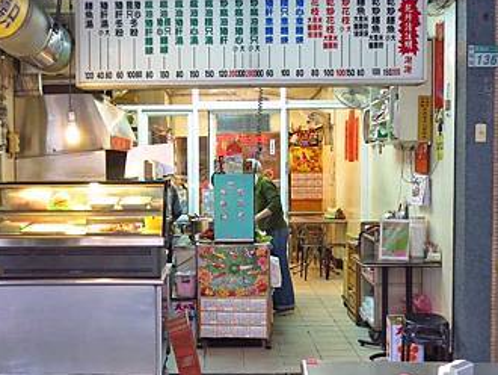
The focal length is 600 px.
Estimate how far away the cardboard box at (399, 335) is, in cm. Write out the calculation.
Edges: (402, 315), (402, 361)
Real size ≈ 35.5 cm
Apparent size = 361 - 315 = 46 px
Depth = focal length × real size / apparent size = 600 × 35.5 / 46 = 463.0 cm
